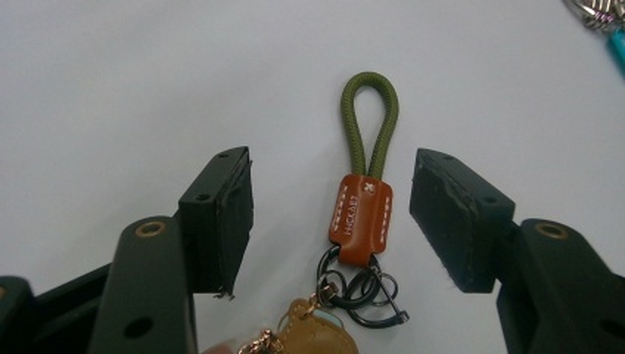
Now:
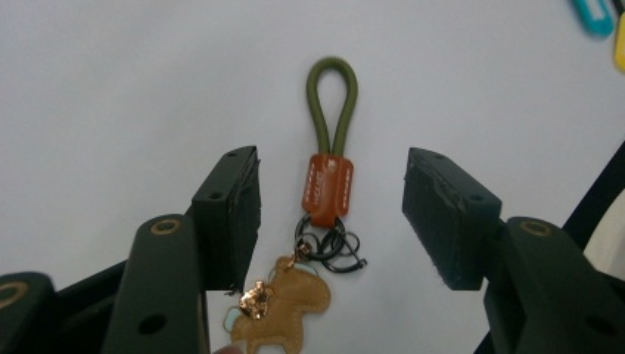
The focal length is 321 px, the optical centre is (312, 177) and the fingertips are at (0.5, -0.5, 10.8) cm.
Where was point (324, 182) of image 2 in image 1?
[359, 208]
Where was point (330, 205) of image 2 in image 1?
[365, 238]
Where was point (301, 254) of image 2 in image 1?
[324, 297]
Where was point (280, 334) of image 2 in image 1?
out of view
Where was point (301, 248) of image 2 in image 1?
[324, 290]
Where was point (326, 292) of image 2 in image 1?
[353, 352]
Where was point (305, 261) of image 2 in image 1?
[328, 308]
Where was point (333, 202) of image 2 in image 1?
[368, 235]
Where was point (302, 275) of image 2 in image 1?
[324, 326]
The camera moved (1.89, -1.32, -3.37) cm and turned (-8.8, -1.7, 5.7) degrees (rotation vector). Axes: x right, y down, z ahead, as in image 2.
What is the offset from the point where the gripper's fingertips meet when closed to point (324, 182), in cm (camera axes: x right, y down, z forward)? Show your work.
In image 1: (359, 208)
Lens distortion: small
Without the rotation = (359, 208) rotated by (8.8, 1.7, -5.7) degrees = (369, 153)
Parallax in x = 369 - 324 = 45 px
Pixels from centre = 369 - 312 = 57 px
Depth = (focal length · move right - pixels from centre · move ahead) / parallax = (321 · 1.89 - 57 · (-3.37)) / 45 = (606.69 - (-192.09)) / 45 = 798.78 / 45 = 17.8 cm
Right of the camera = (x - centre x) · depth / focal length = (324 - 312) · 17.8 / 321 = 0.7 cm
Down from the camera = (y - centre y) · depth / focal length = (182 - 177) · 17.8 / 321 = 0.3 cm
Offset = (right, down, depth) - fingertips = (0.7, 0.3, 17.8) - (0.5, -0.5, 10.8) = (0.2, 0.8, 7.0) cm
Between the fingers? no
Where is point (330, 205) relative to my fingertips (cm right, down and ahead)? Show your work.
In image 1: (365, 238)
Lens distortion: small
Without the rotation = (365, 238) rotated by (8.8, 1.7, -5.7) degrees = (377, 182)
Parallax in x = 377 - 330 = 47 px
Pixels from centre = 377 - 312 = 65 px
Depth = (focal length · move right - pixels from centre · move ahead) / parallax = (321 · 1.89 - 65 · (-3.37)) / 47 = (606.69 - (-219.05)) / 47 = 825.74 / 47 = 17.6 cm
Right of the camera = (x - centre x) · depth / focal length = (330 - 312) · 17.6 / 321 = 1.0 cm
Down from the camera = (y - centre y) · depth / focal length = (205 - 177) · 17.6 / 321 = 1.5 cm
Offset = (right, down, depth) - fingertips = (1.0, 1.5, 17.6) - (0.5, -0.5, 10.8) = (0.5, 2.0, 6.8) cm
Between the fingers? no
